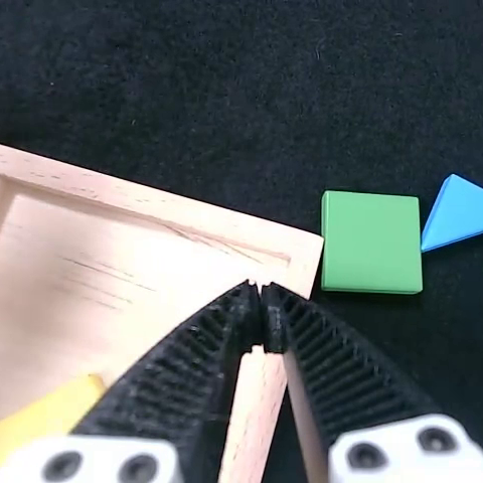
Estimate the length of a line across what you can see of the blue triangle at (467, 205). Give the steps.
Actual size: about 2.3 cm
Edges: (458, 176), (477, 234)
Apparent size = sqrt((477 - 458)^2 + (234 - 176)^2) = 61 px
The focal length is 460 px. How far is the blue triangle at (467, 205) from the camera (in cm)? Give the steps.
Depth = focal length * actual size / apparent size = 460 * 2.3 / 61 = 17.3 cm
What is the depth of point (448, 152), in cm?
18.7
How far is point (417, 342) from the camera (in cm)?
16.5
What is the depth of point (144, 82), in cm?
17.9
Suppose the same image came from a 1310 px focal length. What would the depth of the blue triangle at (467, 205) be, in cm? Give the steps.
Depth = focal length * actual size / apparent size = 1310 * 2.3 / 61 = 49.4 cm
